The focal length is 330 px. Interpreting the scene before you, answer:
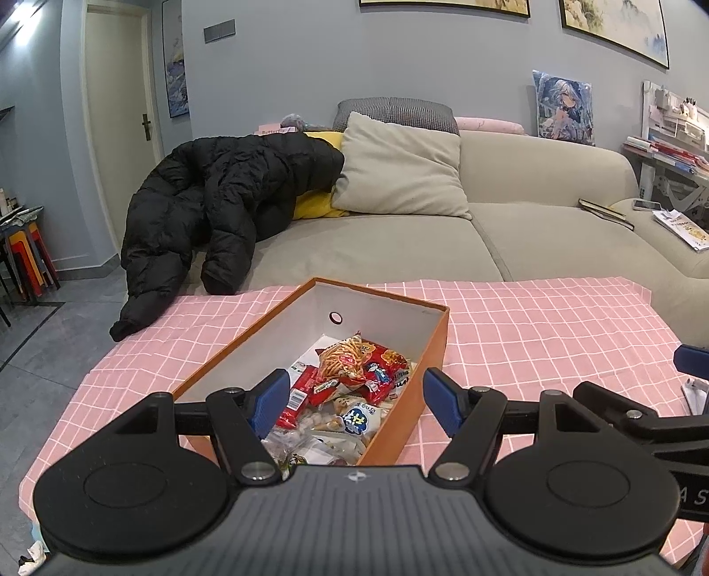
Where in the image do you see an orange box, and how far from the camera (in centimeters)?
[432, 354], 36.3 centimeters

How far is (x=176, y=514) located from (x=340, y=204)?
3.270 ft

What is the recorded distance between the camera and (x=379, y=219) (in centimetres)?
96.2

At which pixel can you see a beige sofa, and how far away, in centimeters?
(443, 231), 89.2 centimeters

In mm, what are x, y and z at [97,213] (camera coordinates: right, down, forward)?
(-1763, -570, 1664)

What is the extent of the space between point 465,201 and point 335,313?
2.357 ft

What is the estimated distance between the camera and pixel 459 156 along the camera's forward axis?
1.11 metres

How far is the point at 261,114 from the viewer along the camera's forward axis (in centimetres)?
129.7

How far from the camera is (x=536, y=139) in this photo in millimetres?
1139

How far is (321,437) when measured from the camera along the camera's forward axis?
0.34 meters

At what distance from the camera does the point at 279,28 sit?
1069 millimetres

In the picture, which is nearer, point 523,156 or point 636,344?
point 636,344

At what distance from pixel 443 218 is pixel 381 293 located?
2.012 ft

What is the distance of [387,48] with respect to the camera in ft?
3.62

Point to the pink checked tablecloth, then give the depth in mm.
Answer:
(531, 319), 543 mm

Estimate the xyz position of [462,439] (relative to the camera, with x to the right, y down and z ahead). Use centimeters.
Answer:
(2.5, 3.4, 7.1)

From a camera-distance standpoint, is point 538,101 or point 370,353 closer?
point 370,353

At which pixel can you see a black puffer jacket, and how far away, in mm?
[212, 208], 724 mm

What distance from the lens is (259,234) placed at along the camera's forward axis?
0.90 meters

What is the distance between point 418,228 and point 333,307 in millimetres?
498

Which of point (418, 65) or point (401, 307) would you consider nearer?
point (401, 307)
